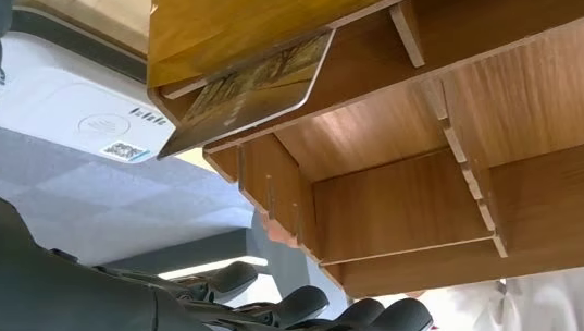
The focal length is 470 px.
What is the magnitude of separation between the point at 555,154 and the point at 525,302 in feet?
1.864

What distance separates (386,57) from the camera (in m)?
0.176

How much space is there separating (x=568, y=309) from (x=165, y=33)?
746 mm

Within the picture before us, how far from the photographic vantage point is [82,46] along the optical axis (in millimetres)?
245

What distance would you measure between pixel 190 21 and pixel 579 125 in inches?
7.63

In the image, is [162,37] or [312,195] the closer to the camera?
[162,37]

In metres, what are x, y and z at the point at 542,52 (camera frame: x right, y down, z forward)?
(0.112, -0.050, 0.208)

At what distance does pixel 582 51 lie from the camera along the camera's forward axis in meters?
0.206

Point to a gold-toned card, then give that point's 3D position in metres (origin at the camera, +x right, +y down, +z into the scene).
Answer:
(247, 92), at (-0.014, -0.023, 0.153)

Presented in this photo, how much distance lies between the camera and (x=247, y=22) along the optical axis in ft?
0.575

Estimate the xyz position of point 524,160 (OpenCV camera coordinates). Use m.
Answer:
(0.128, -0.003, 0.253)

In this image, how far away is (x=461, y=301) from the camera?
71.2 cm

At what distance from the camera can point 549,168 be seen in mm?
245

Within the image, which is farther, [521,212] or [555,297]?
[555,297]

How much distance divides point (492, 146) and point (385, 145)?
5.7cm

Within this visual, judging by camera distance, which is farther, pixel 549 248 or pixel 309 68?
pixel 549 248

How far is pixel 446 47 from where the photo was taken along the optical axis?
0.163 metres

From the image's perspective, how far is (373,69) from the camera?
0.582 ft
